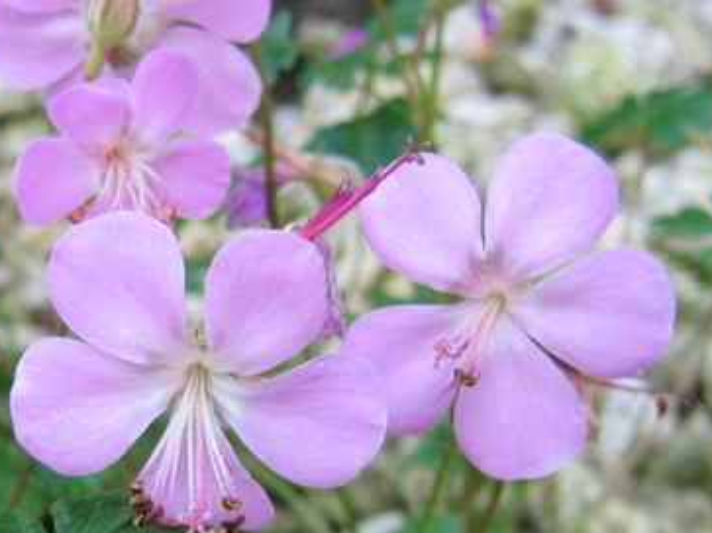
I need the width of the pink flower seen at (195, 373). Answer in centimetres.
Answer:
2.4 centimetres
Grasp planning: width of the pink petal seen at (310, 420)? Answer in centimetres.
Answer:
1.1 centimetres
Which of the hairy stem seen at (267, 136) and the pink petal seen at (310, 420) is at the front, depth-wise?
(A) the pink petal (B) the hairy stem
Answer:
A
